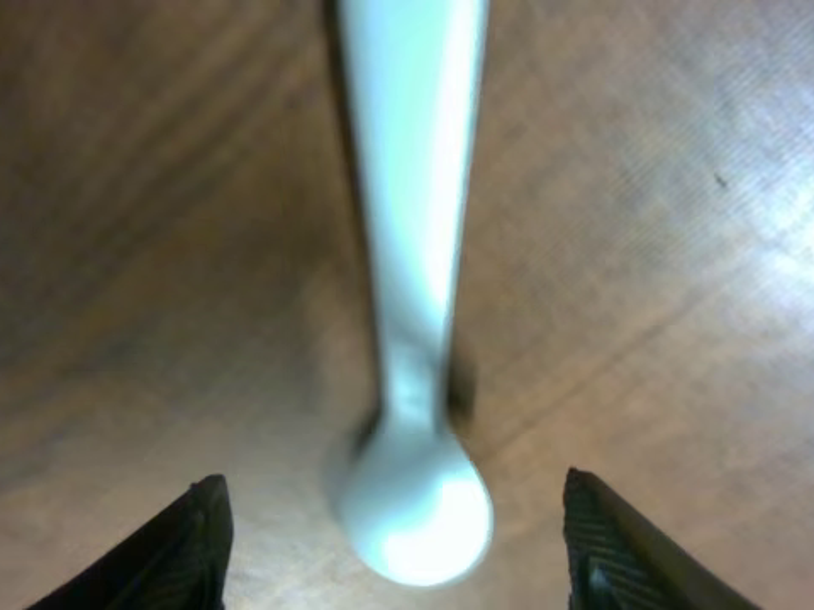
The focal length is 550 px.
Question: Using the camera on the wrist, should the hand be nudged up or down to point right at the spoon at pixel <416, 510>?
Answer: down

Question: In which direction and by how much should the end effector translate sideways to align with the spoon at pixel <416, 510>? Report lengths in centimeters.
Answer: 0.7 centimeters right

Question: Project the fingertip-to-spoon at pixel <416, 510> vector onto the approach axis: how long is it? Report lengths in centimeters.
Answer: about 2.2 centimeters

